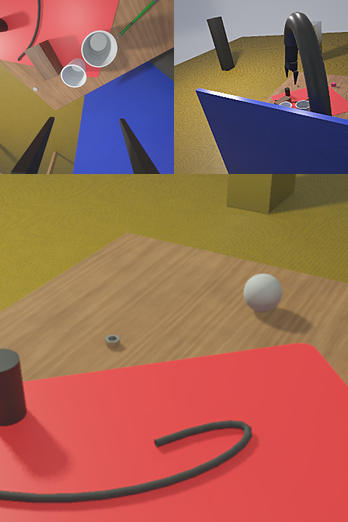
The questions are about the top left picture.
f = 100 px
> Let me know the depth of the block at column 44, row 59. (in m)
0.283 m
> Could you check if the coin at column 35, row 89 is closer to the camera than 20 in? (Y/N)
Y
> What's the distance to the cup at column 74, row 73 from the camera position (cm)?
34.2 cm
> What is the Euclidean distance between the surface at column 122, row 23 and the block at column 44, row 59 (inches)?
9.1 in
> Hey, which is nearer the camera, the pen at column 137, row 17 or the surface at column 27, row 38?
The pen at column 137, row 17
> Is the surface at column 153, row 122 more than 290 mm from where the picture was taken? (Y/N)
Y
